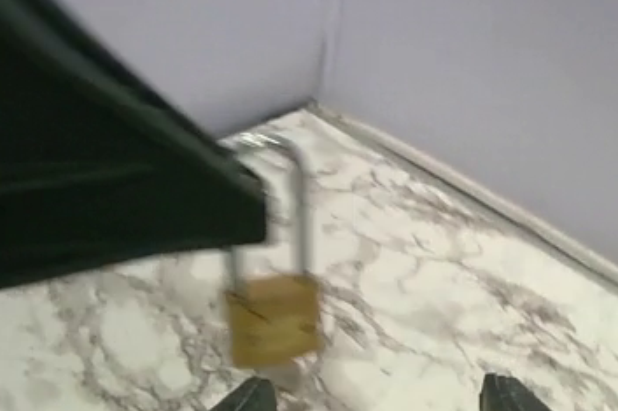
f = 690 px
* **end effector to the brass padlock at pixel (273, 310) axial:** 2 in.
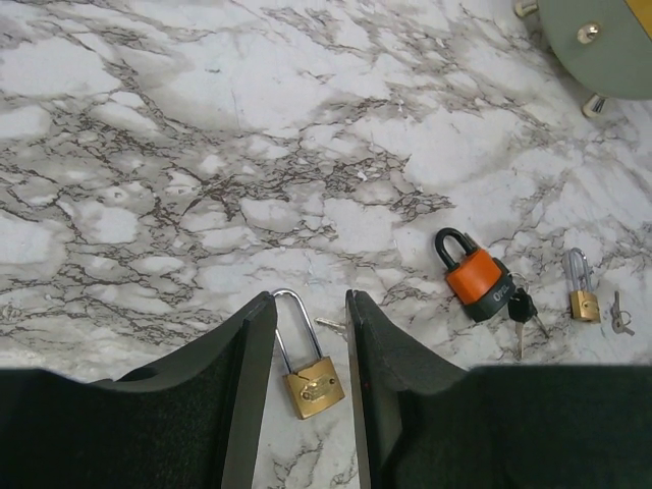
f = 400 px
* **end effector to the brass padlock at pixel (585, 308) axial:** 4 in.
